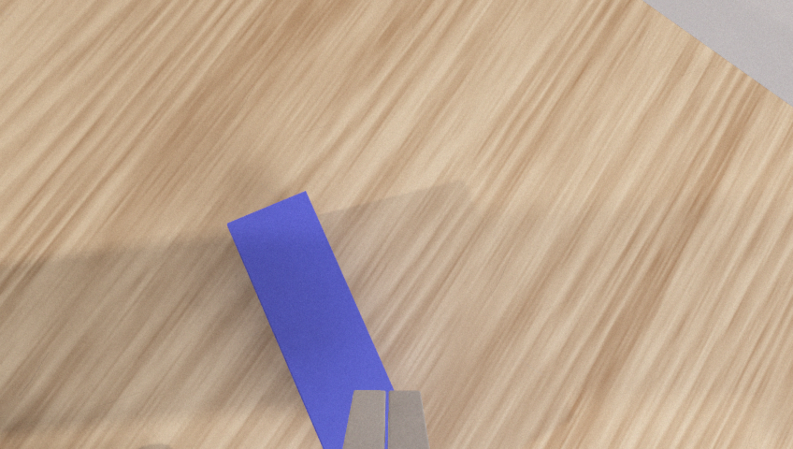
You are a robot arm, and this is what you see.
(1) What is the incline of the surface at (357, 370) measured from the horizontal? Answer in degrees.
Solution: 0 deg
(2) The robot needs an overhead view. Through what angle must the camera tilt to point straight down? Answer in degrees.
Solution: 11 deg
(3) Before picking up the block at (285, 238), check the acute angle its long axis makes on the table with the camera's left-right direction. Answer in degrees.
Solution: 65 deg
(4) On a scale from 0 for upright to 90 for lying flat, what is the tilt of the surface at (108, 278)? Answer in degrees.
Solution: 90 deg
